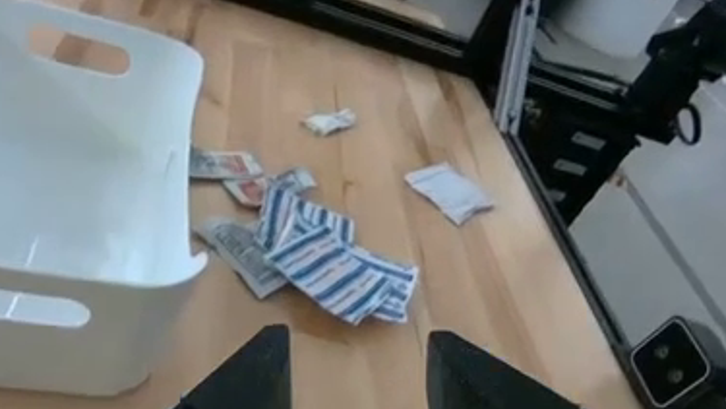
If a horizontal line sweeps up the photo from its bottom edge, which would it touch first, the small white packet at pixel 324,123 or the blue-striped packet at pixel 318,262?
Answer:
the blue-striped packet
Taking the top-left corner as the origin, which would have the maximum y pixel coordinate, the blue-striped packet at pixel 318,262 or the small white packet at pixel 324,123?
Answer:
the blue-striped packet
